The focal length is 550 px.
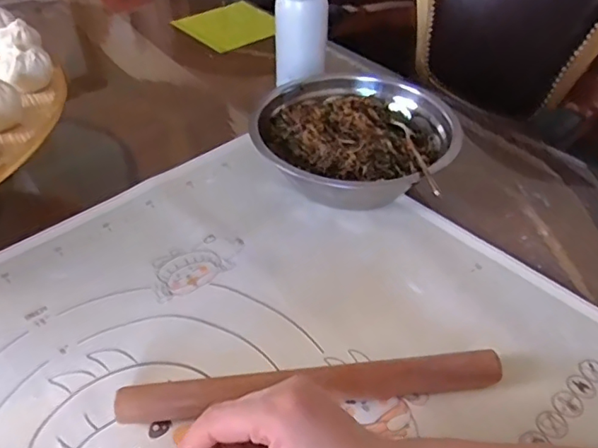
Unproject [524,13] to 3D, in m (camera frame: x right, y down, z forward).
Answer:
(0.438, -0.409, 1.071)

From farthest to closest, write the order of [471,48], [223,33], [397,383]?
[471,48], [223,33], [397,383]

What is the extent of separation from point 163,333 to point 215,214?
149 millimetres

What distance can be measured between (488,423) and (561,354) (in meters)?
0.092

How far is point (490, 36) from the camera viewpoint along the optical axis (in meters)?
1.177

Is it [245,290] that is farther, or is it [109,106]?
[109,106]

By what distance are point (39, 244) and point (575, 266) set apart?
0.500m

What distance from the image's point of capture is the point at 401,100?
0.606 m

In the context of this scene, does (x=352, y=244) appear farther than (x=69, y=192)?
No

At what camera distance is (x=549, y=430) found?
0.379m

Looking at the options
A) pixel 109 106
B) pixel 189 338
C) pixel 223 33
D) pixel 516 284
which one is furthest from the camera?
pixel 223 33

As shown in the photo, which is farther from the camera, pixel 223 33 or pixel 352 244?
pixel 223 33

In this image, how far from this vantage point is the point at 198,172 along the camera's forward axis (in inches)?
23.65

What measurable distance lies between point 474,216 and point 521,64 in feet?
2.424

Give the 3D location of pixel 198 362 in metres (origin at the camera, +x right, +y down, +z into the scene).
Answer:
(-0.077, 0.108, 0.420)

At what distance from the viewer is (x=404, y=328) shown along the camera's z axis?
441mm

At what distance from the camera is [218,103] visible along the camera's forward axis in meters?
0.701

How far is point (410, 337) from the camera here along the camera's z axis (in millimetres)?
434

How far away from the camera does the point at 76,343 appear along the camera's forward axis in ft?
1.423

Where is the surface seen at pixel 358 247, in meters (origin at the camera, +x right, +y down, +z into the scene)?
(0.056, 0.022, 0.510)

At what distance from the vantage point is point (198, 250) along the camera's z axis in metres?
0.506

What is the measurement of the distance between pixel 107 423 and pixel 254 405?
0.527 feet

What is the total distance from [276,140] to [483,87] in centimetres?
86.2
